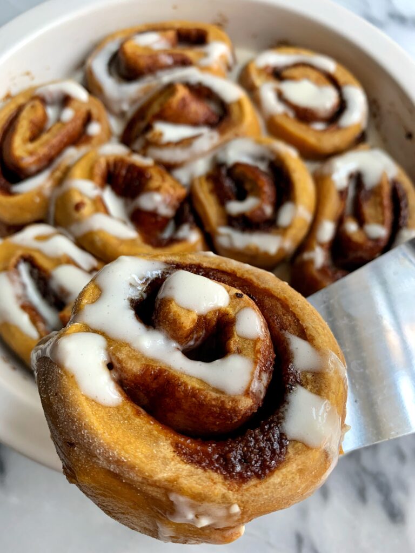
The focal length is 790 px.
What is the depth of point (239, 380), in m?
0.19
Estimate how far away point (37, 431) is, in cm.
26.6
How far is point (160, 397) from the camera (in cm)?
19.3
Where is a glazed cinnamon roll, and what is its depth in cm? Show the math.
Position in the image: (193, 395)
Edges: (32, 357), (342, 430)
Apparent size = sqrt((342 - 32)^2 + (430 - 357)^2) = 318 px
Actual size ≈ 7.8 cm
Depth = focal length * actual size / apparent size = 790 * 7.8 / 318 = 19.4 cm
